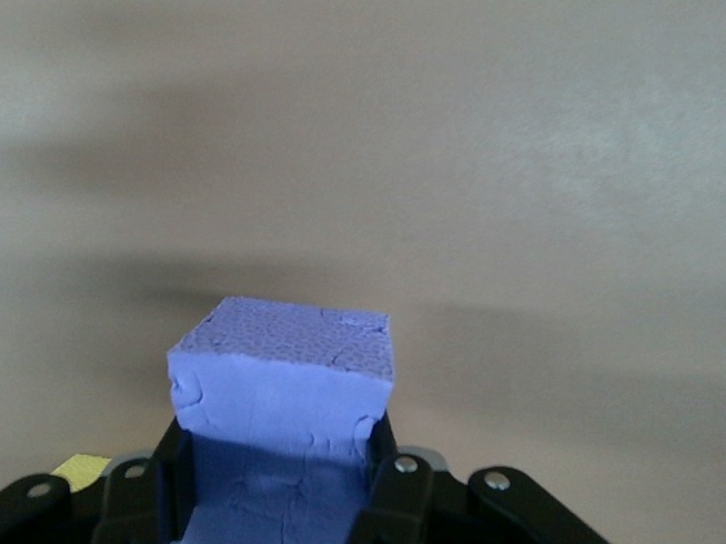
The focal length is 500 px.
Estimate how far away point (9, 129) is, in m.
0.361
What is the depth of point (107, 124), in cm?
34.7
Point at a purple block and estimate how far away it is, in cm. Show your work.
Pixel: (283, 386)
Endpoints: (179, 420), (377, 420)
Apparent span = 377 - 179 = 198 px
True span: about 5.2 cm
Depth = focal length * true span / apparent span = 500 * 5.2 / 198 = 13.1 cm
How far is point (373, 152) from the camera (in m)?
0.317
